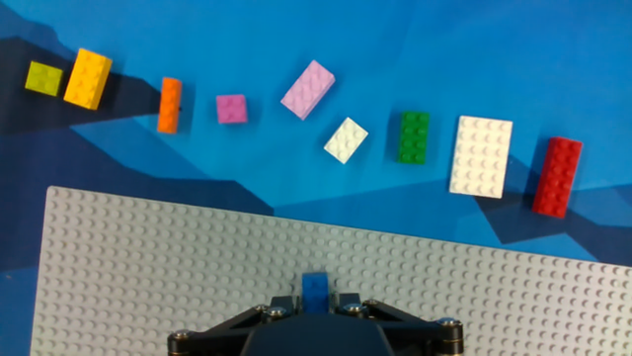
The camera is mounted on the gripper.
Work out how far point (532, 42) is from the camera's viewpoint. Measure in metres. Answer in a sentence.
The depth of point (532, 42) is 0.281m.

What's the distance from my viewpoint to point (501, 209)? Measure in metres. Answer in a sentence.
The depth of point (501, 209) is 0.287m.

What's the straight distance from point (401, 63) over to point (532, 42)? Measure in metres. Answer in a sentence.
The 3D distance between point (401, 63) and point (532, 42) comes to 0.083m.

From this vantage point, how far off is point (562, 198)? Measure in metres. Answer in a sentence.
The distance between the camera and point (562, 198) comes out to 0.277m.

